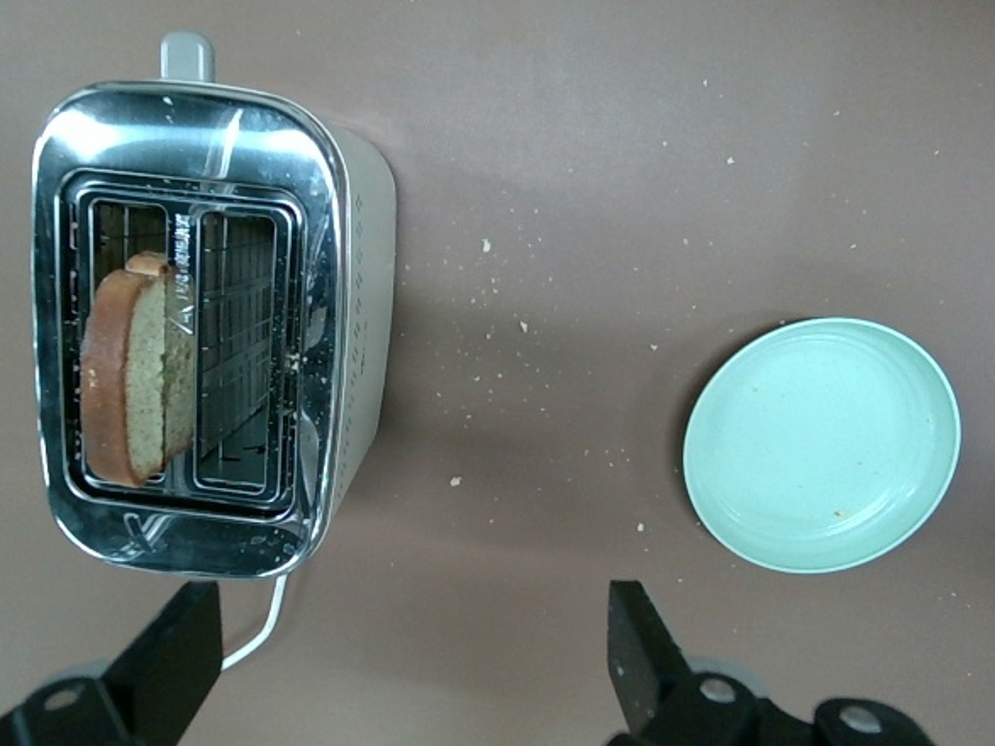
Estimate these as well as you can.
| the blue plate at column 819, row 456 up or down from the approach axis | down |
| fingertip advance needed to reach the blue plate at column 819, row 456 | 33.3 centimetres |
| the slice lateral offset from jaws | left 13.1 centimetres |
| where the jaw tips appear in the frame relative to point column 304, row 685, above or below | above |
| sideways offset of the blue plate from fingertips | right 28.6 centimetres |
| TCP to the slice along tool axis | 12.7 centimetres |
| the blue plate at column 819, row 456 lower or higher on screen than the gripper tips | higher |
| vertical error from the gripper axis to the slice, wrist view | up 2.8 centimetres |
